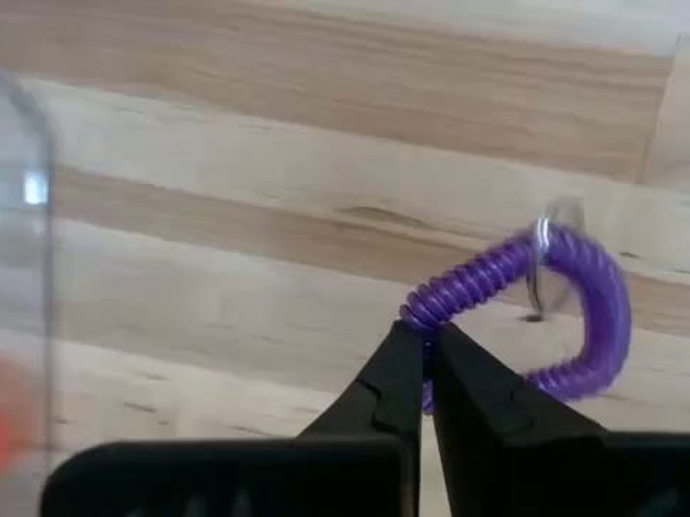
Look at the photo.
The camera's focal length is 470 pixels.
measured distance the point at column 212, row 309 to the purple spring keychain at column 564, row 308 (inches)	4.8
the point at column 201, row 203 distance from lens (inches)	6.5
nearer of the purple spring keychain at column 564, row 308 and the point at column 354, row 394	point at column 354, row 394
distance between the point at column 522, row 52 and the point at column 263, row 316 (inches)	4.9
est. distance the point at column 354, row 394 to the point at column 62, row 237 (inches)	5.7
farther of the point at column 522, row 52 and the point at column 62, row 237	point at column 62, row 237
